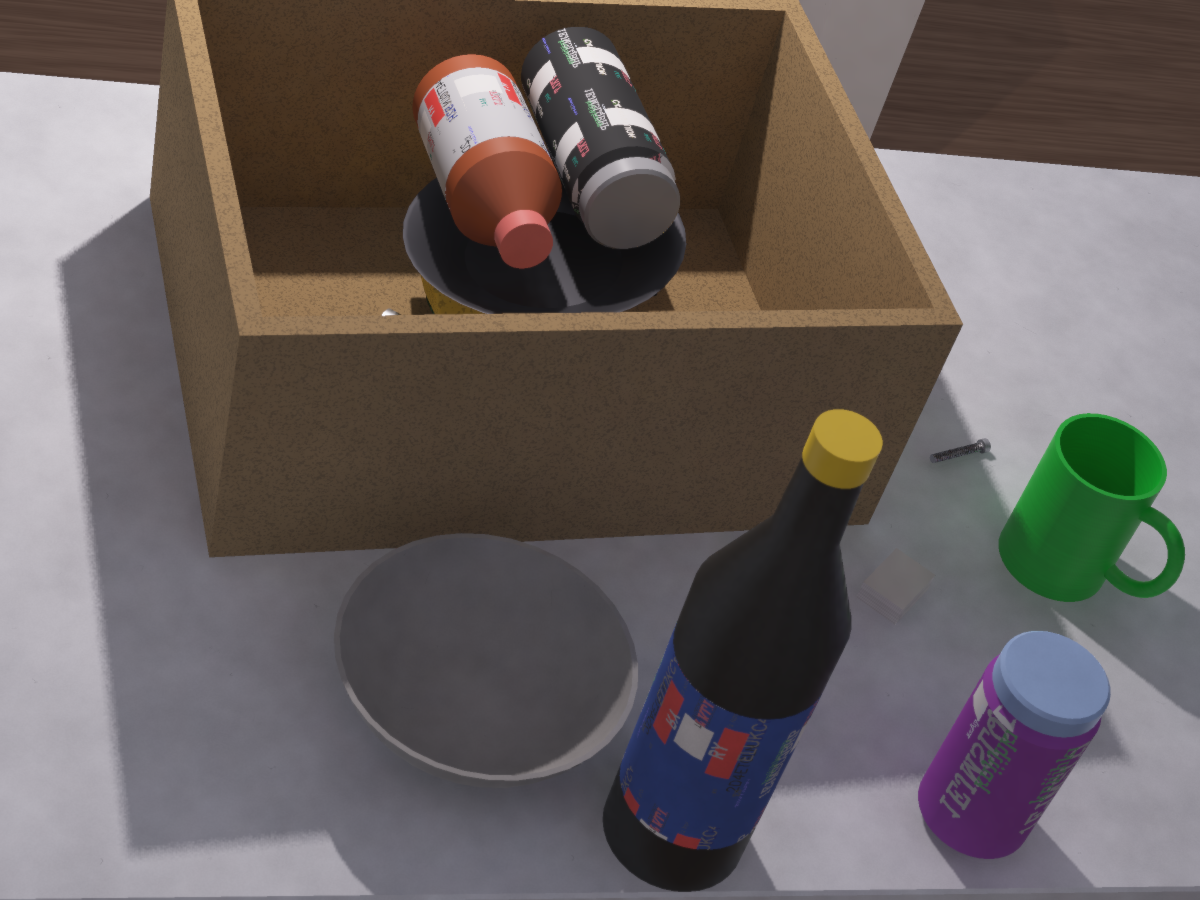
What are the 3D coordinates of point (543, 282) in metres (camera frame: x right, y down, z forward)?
(-0.033, -0.097, 1.207)

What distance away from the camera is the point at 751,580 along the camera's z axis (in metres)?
0.925

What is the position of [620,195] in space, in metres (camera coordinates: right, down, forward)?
(0.011, -0.143, 1.172)

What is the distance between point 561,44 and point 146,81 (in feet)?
5.174

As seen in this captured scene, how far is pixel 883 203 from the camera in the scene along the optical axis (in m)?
1.217

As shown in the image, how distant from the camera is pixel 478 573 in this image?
1.139m

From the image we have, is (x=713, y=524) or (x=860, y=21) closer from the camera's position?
(x=713, y=524)

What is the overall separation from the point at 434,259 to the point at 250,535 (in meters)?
0.192

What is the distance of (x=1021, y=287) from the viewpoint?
147.2cm

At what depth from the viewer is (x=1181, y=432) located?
4.599ft

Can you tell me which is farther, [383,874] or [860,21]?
[860,21]

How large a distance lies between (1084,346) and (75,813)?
0.767 metres

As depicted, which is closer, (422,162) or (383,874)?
(383,874)

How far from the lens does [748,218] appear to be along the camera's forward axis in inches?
55.16

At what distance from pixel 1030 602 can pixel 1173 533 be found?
9.8cm

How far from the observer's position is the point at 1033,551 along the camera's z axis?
125.3 cm

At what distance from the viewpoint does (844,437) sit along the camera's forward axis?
878 mm
